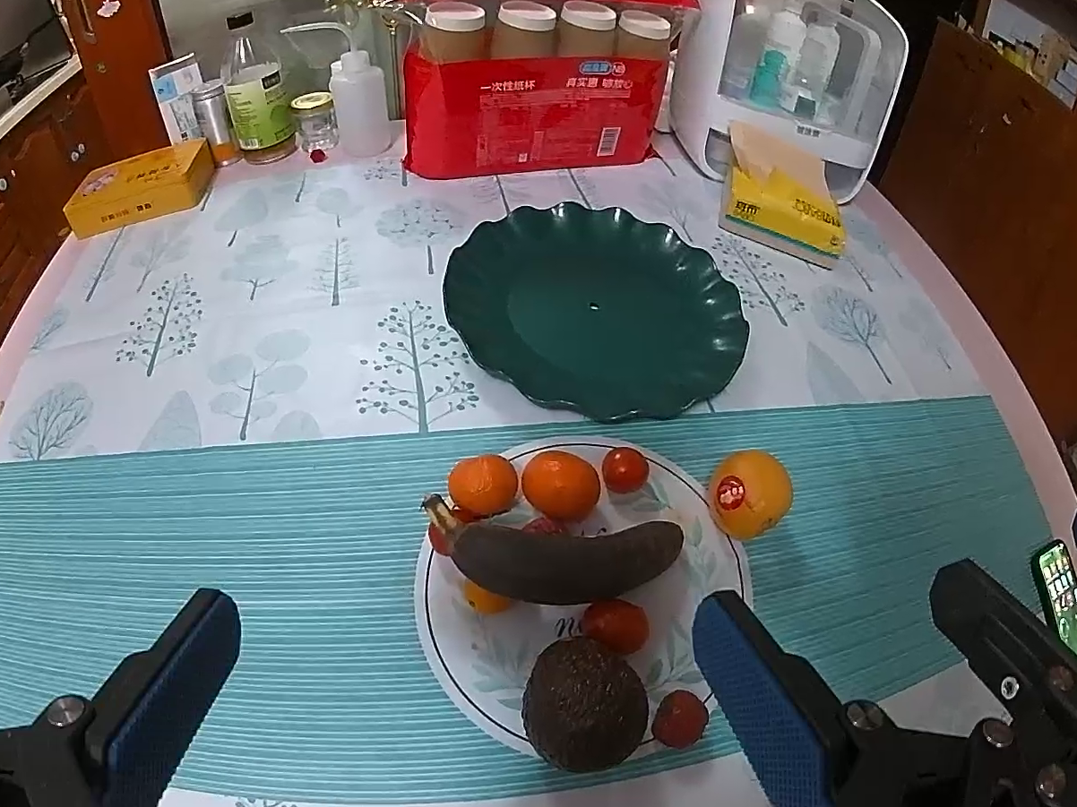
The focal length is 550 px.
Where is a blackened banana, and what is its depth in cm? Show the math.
Pixel: (567, 562)
Edge pixels: (557, 529), (557, 605)
Size in the image = 605 - 529 = 76 px
True size ≈ 3.8 cm
Distance from the camera = focal length · true size / size in the image = 550 · 3.8 / 76 = 27.5 cm
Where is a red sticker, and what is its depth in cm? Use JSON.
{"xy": [729, 493], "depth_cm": 29.8}
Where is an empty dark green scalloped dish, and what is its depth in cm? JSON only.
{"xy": [596, 310], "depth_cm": 42.3}
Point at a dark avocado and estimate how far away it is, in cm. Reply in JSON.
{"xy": [584, 705], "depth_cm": 21.8}
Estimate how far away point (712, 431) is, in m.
0.366
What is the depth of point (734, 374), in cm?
39.4
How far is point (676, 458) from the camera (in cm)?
35.5
